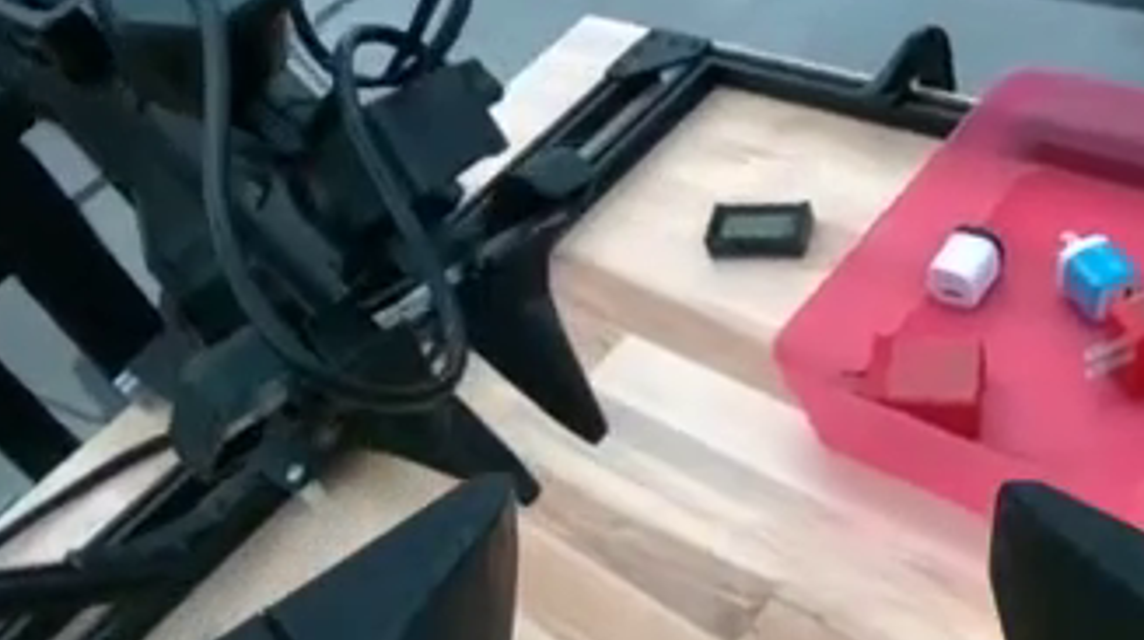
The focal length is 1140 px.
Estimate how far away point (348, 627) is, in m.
0.073
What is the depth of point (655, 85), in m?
0.847
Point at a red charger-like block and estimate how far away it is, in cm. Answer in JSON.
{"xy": [925, 372], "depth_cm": 57.0}
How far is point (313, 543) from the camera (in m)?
0.648
